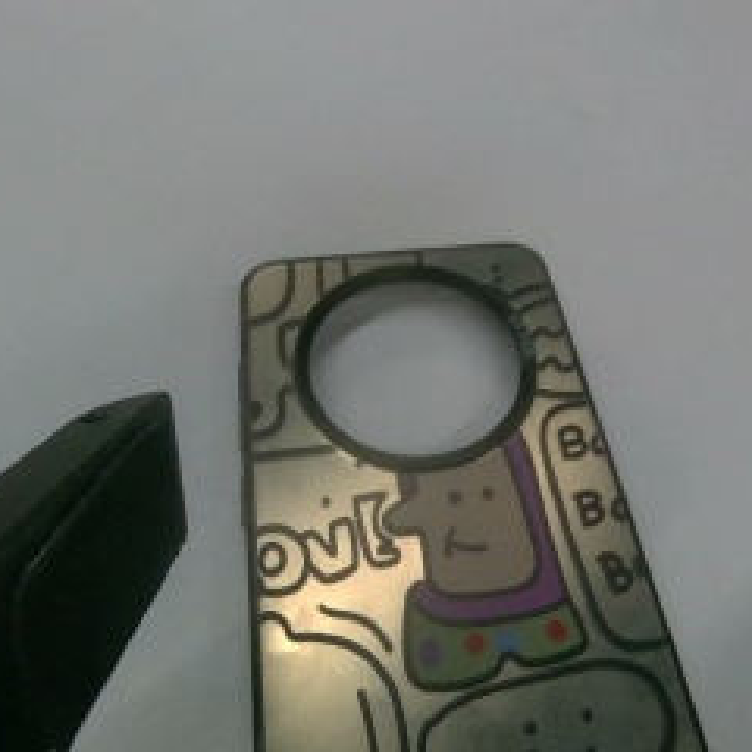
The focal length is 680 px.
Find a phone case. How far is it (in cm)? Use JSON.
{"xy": [459, 618], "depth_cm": 12.9}
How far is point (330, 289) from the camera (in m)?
0.17
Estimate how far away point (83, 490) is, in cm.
7.0
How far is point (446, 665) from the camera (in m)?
0.12
